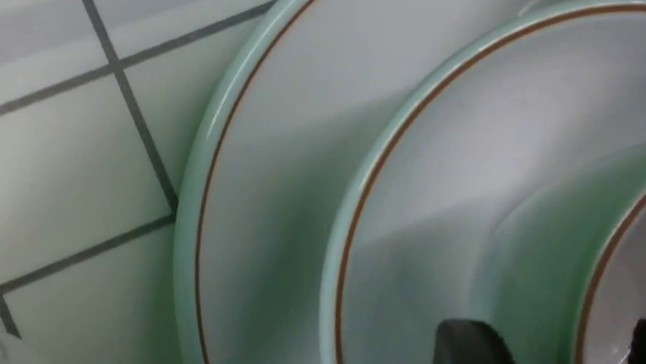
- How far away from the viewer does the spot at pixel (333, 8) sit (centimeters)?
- 17.5 centimeters.
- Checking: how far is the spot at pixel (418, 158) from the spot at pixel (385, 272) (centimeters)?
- 2.8 centimeters.
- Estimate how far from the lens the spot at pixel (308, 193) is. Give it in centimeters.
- 17.5 centimeters.
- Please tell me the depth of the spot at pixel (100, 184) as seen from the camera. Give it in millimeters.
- 180 millimeters.
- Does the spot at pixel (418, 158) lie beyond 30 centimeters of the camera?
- No.
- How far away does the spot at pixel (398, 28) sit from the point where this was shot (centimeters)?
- 18.1 centimeters.
